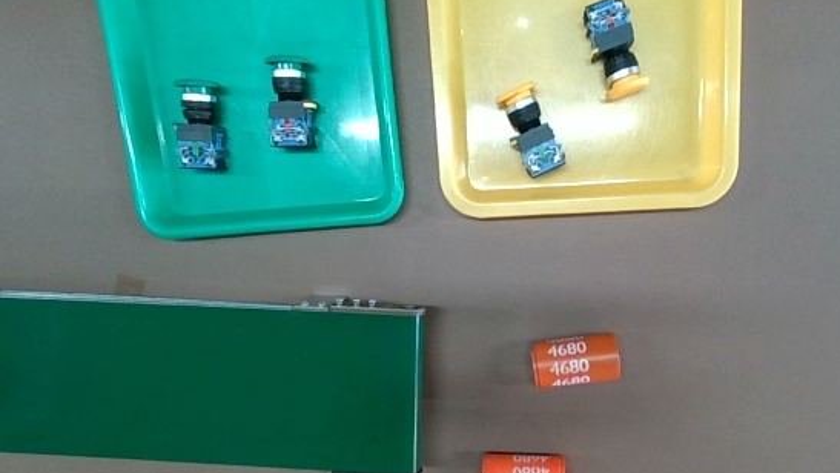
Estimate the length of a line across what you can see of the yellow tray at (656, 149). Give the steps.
Real size ≈ 26.6 cm
Edge pixels: (433, 80), (739, 80)
Size in pixels = 739 − 433 = 306 px
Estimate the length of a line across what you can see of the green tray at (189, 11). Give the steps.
Real size ≈ 25.1 cm
Edge pixels: (116, 95), (390, 68)
Size in pixels = √((390 − 116)² + (95 − 68)²) = 275 px
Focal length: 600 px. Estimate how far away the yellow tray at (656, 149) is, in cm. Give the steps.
Distance from the camera = focal length × real size / size in pixels = 600 × 26.6 / 306 = 52.2 cm
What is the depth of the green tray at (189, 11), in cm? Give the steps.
Distance from the camera = focal length × real size / size in pixels = 600 × 25.1 / 275 = 54.8 cm
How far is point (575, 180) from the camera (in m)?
0.556
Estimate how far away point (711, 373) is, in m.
0.584
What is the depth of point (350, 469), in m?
0.543
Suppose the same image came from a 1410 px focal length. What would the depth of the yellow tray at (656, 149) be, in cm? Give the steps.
Distance from the camera = focal length × real size / size in pixels = 1410 × 26.6 / 306 = 122.6 cm
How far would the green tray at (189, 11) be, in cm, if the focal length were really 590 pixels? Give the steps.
Distance from the camera = focal length × real size / size in pixels = 590 × 25.1 / 275 = 53.9 cm
